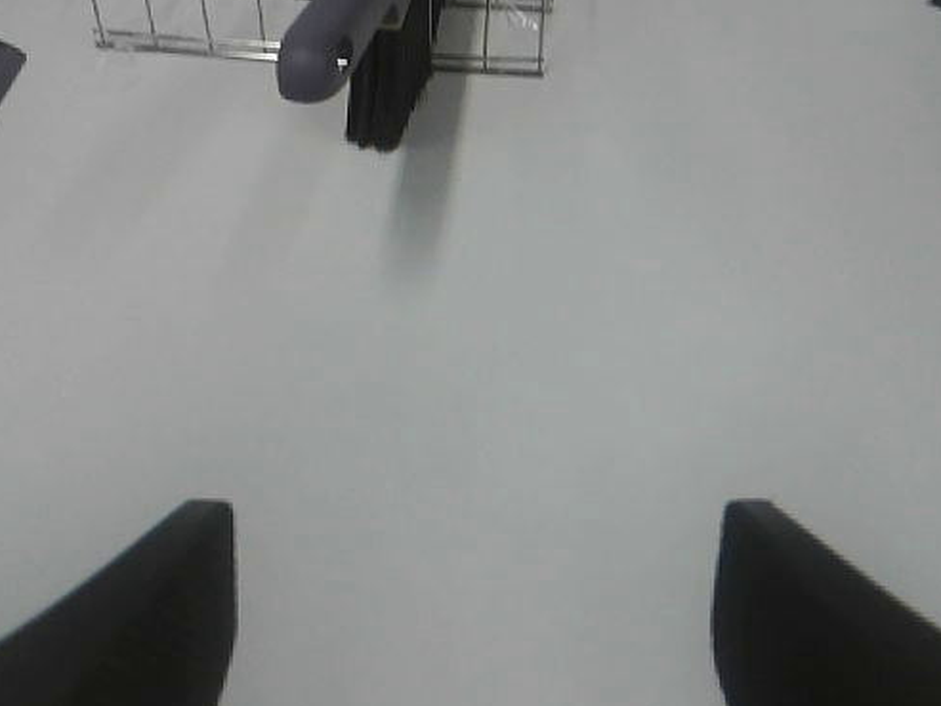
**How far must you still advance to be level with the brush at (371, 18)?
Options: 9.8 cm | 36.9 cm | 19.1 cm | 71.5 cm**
36.9 cm

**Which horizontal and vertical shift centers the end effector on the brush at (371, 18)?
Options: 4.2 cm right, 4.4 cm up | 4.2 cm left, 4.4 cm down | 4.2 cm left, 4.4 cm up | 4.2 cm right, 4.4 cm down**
4.2 cm left, 4.4 cm up

